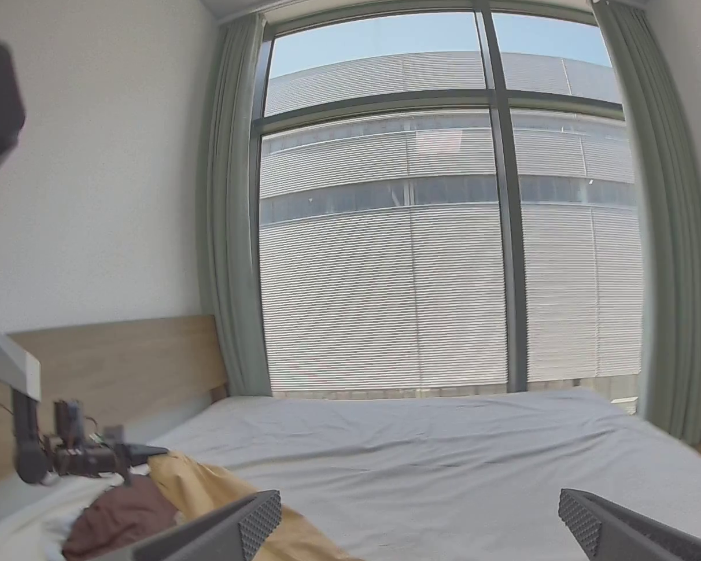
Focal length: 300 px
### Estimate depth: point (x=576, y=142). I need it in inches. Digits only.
51.9

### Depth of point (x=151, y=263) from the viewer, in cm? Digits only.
141.8

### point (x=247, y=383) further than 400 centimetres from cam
no

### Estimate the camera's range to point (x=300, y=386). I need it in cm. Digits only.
169.1

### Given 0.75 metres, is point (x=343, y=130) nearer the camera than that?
no

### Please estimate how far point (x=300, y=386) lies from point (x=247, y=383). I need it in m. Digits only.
0.300

